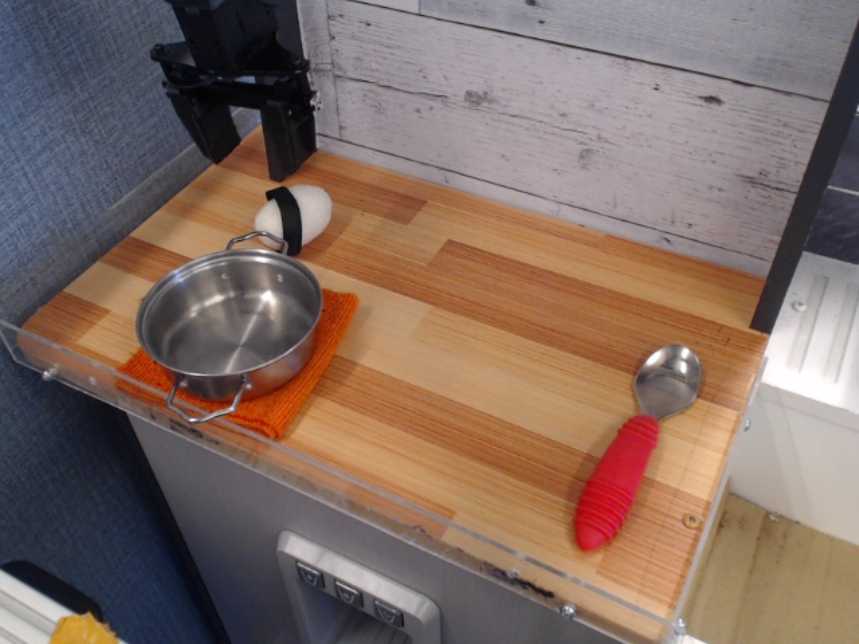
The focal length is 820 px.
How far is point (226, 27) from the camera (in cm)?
41.6
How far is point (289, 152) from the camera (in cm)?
45.8
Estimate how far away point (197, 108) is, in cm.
46.8
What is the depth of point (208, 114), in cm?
48.0
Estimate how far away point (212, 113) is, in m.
0.481
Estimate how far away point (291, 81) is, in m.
0.437
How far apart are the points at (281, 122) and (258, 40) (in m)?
0.046
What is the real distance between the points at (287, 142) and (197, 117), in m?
0.060
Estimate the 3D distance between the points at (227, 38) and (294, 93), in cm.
4.4
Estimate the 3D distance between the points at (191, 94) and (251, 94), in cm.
3.9
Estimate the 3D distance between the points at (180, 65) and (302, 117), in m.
0.072
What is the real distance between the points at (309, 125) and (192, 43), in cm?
7.7
